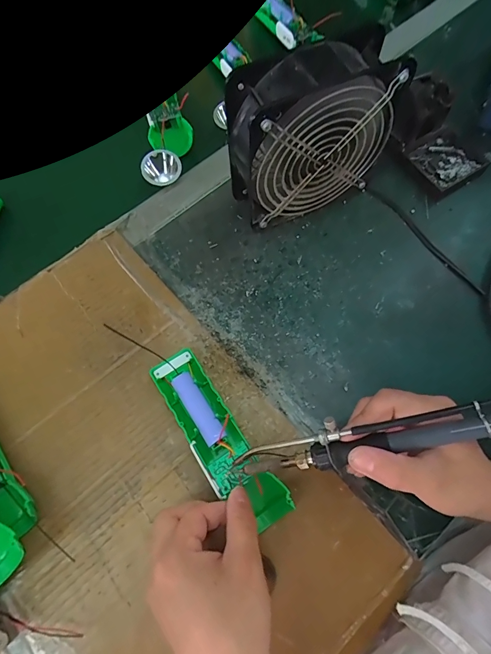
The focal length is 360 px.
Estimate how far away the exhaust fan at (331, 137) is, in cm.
33.0
